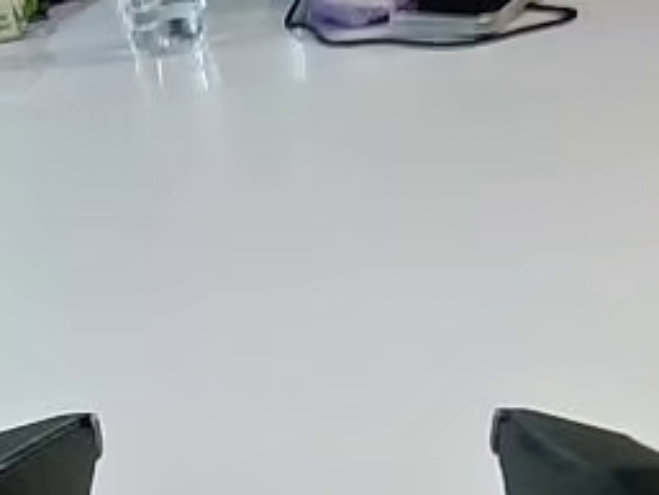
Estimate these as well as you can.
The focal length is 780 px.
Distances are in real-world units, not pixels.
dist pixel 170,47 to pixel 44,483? 55.8 centimetres
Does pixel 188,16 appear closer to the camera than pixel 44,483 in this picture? no
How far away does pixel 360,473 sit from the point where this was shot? 19.7 centimetres
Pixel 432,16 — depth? 56.6 centimetres
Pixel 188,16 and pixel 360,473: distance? 47.4 centimetres
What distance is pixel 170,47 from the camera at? 60.7 centimetres
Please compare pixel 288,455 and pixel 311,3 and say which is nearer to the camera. pixel 288,455
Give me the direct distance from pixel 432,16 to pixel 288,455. 42.4 centimetres
